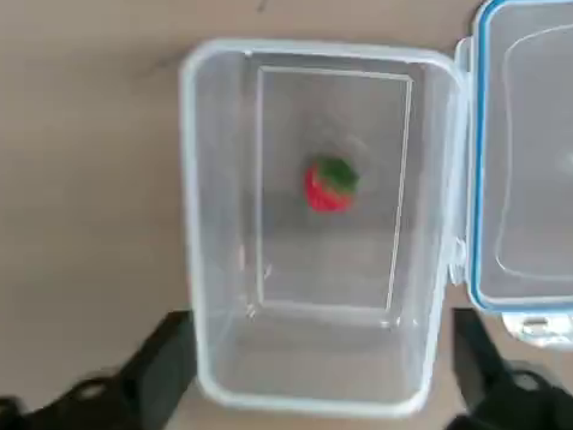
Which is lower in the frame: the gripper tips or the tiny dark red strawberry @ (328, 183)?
the gripper tips
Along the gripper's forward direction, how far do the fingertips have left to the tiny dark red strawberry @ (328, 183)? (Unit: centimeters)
12.7
